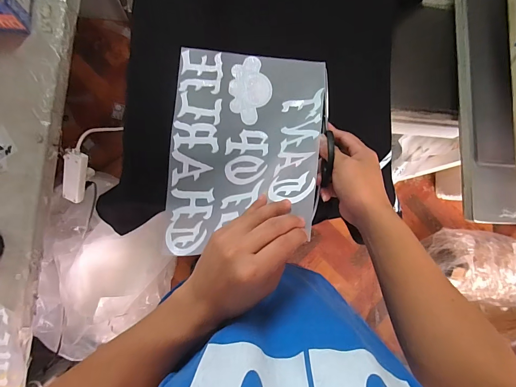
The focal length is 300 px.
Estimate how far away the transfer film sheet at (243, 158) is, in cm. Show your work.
Opposite edges: (199, 48), (199, 254)
Physical size ≈ 27.3 cm
Apparent size = 254 - 48 = 206 px
Depth = focal length · physical size / apparent size = 300 · 27.3 / 206 = 39.8 cm
